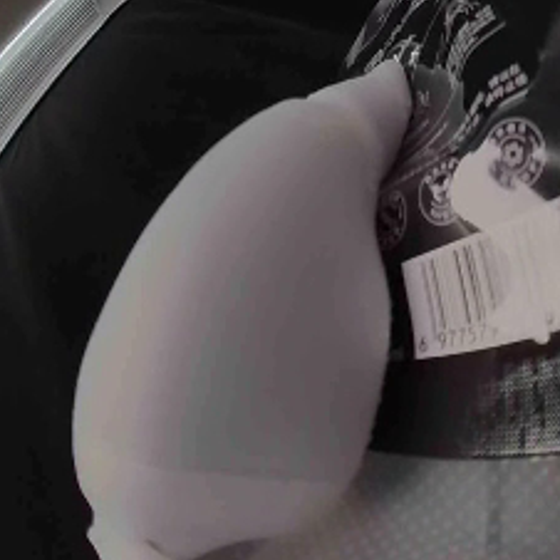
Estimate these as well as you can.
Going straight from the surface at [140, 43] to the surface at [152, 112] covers 13 in.
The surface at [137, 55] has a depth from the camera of 39 in.
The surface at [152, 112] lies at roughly 35 in from the camera.
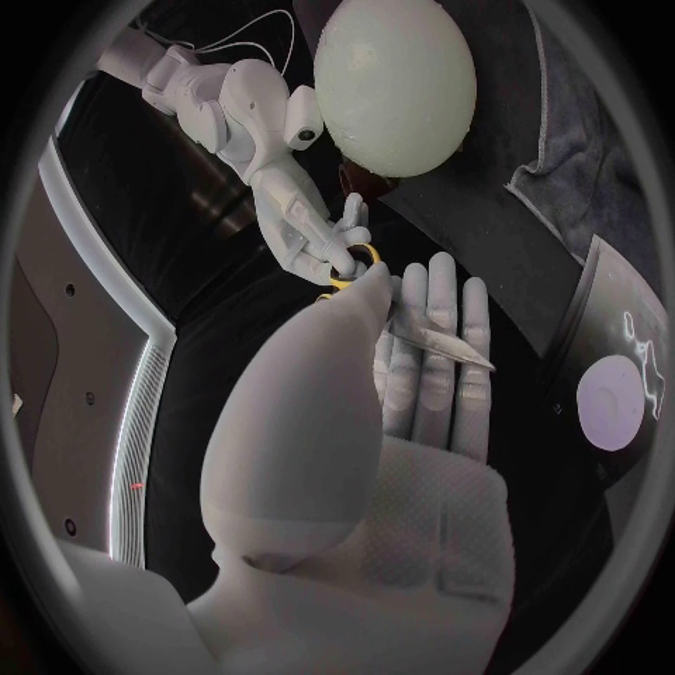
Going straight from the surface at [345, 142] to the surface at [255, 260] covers 45 in.
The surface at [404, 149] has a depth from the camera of 5 in.
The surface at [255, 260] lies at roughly 44 in from the camera.
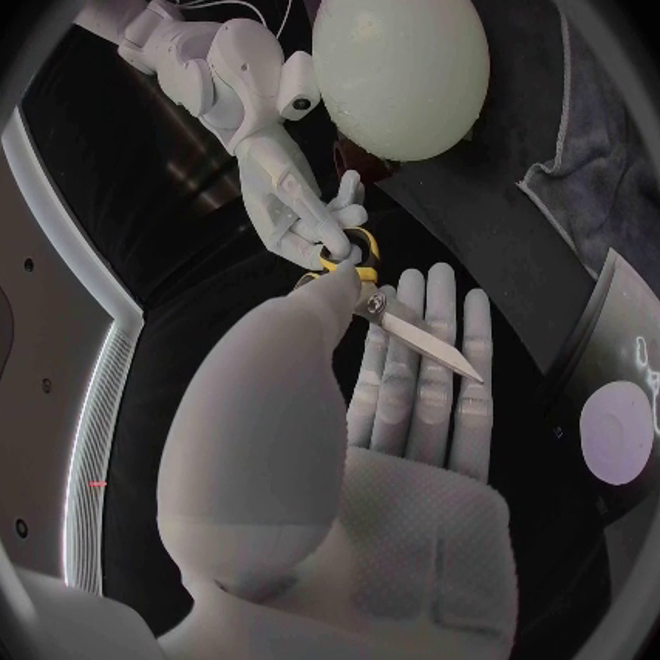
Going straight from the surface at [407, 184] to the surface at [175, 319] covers 47 in.
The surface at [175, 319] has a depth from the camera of 39 in.
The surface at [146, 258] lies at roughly 37 in from the camera.
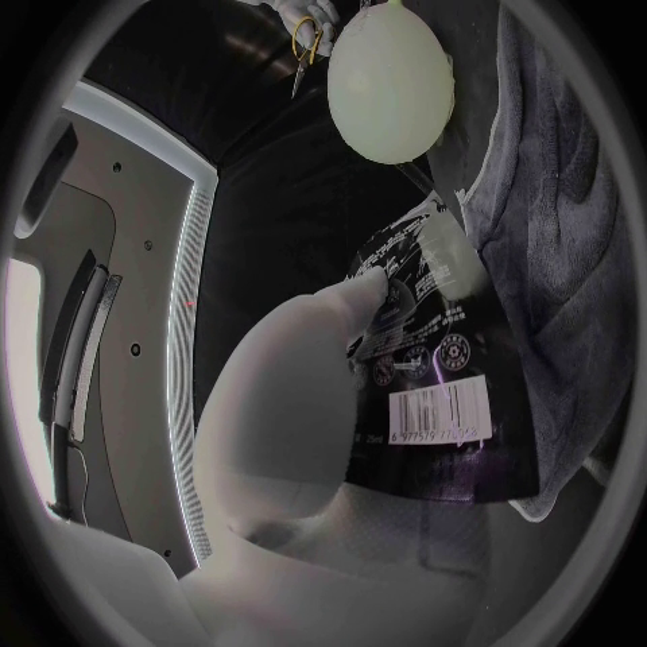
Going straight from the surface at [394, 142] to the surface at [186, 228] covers 60 in.
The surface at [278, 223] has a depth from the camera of 36 in.
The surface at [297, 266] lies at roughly 32 in from the camera.
